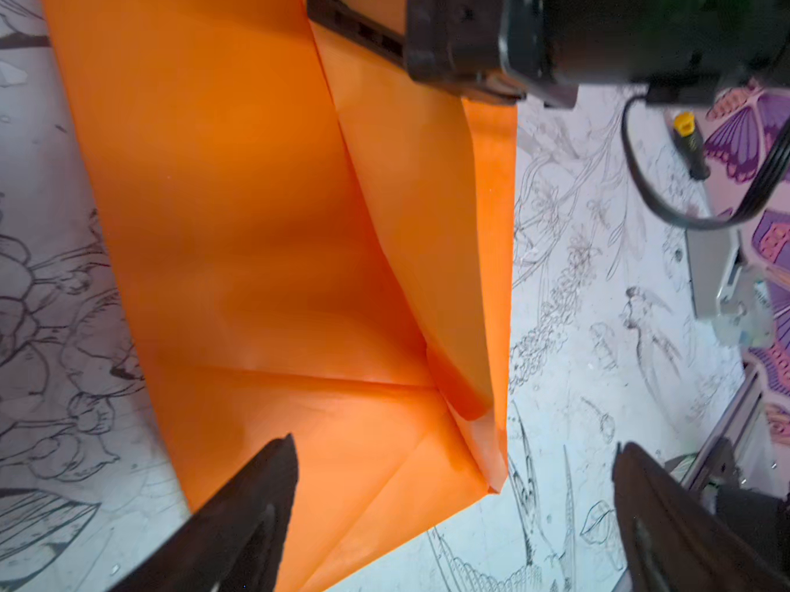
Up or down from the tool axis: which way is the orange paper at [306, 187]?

up

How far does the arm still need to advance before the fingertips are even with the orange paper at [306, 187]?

9.3 cm

